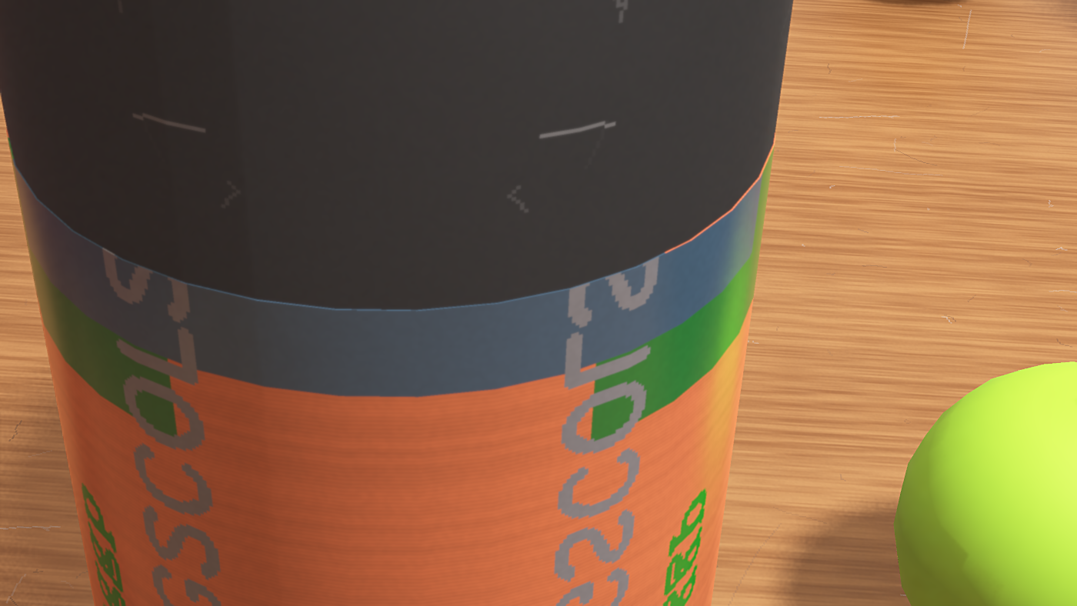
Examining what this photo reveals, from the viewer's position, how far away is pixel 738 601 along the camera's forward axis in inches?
12.22

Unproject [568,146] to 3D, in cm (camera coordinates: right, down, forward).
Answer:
(0.2, -1.2, 12.6)

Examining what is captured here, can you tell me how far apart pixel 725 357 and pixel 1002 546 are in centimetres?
12.2

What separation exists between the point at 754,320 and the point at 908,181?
0.274 feet

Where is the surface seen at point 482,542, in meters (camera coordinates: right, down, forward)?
(-0.005, 0.022, 0.148)

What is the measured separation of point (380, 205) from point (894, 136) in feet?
1.171

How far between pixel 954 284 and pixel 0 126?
0.865 feet

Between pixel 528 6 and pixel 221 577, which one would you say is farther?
pixel 221 577

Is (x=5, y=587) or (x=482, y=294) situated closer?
(x=482, y=294)

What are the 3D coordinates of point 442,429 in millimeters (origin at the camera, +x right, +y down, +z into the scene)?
(-8, 11, 139)

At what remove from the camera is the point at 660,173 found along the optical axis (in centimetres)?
13.3

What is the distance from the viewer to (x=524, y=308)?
133mm

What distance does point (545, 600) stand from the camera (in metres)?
0.155

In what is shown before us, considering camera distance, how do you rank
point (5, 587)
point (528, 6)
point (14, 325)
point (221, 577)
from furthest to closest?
point (14, 325)
point (5, 587)
point (221, 577)
point (528, 6)

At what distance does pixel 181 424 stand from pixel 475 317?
3.0 cm

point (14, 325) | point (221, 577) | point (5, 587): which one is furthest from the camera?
point (14, 325)

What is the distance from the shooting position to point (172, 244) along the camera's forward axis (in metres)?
0.131

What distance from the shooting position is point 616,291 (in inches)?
5.40

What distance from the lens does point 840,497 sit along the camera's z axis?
0.335 m

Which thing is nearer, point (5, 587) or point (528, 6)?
point (528, 6)

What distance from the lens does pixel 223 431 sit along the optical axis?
0.141 meters

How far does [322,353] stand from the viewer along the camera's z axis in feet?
0.437

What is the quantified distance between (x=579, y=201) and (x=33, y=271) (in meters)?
0.060
